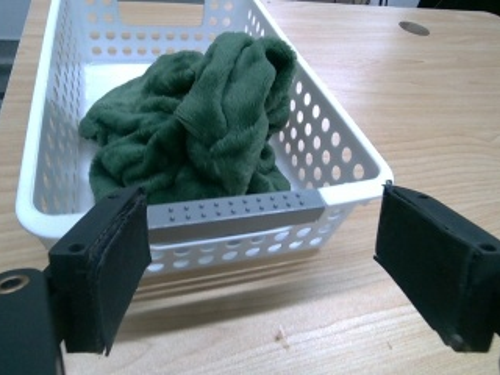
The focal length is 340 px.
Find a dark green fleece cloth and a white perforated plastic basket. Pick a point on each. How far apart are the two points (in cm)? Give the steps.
Dark green fleece cloth: pixel (180, 127), depth ≈ 18.8 cm
White perforated plastic basket: pixel (208, 232), depth ≈ 14.5 cm
Difference across the image ≈ 5.5 cm
Depth difference = 18.8 - 14.5 = 4.3 cm
Straight-line distance = sqrt(difference across the image^2 + depth difference^2) = sqrt(5.5^2 + 4.3^2) = 7.0 cm
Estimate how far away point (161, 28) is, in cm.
32.5
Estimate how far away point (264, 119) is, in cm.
18.4
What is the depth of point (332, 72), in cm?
39.6
